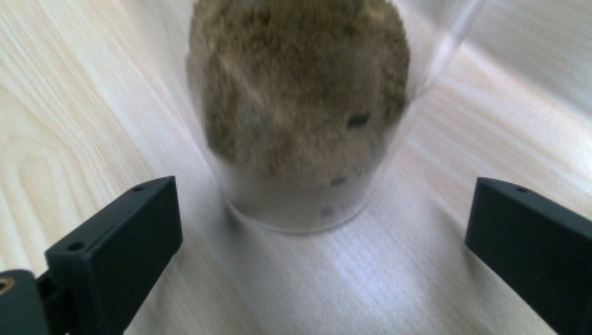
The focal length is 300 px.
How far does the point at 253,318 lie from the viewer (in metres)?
0.05

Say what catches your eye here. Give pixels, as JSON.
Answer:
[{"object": "jar", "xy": [300, 117]}]

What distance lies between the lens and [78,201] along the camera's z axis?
5.9cm

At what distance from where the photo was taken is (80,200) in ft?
0.19
